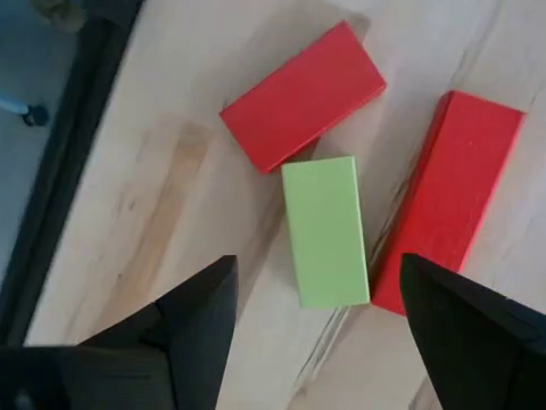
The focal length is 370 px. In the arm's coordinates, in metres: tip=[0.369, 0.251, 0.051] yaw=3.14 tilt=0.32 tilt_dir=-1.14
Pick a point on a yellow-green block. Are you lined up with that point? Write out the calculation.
Yellow-green block: at (320, 181)
Going straight down, the gripper lands at: (328, 243)
Gap right in the picture ~ -0.004 m
Gap up in the picture ~ 0.025 m
Picture right, in the arm's axes = (cos(yaw), sin(yaw)) = (cos(3.14), sin(3.14)) = (-1.000, 0.002)
Picture up, in the arm's axes = (-sin(yaw), cos(yaw)) = (-0.002, -1.000)
Move = gap right * picture right + gap up * picture up = -0.004 * (-1.000, 0.002) + 0.025 * (-0.002, -1.000) = (0.004, -0.025) m
New position = tip + move = (0.369, 0.251) + (0.004, -0.025) = (0.373, 0.226) m
Distance to move = sqrt(0.004**2 + (-0.025)**2) = 0.025 m
Lined up (within 0.02 m)? 0.025 >= 0.02, so no
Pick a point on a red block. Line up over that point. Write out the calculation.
Red block: at (328, 80)
Going straight down, the gripper lands at: (328, 243)
Gap right in the picture ~ -0.001 m
Gap up in the picture ~ 0.065 m
Picture right, in the arm's axes = (cos(yaw), sin(yaw)) = (cos(3.14), sin(3.14)) = (-1.000, 0.002)
Picture up, in the arm's axes = (-sin(yaw), cos(yaw)) = (-0.002, -1.000)
Move = gap right * picture right + gap up * picture up = -0.001 * (-1.000, 0.002) + 0.065 * (-0.002, -1.000) = (0.001, -0.065) m
New position = tip + move = (0.369, 0.251) + (0.001, -0.065) = (0.370, 0.186) m
Distance to move = sqrt(0.001**2 + (-0.065)**2) = 0.065 m
Lined up to begin with (within 0.02 m)? 0.065 >= 0.02, so no
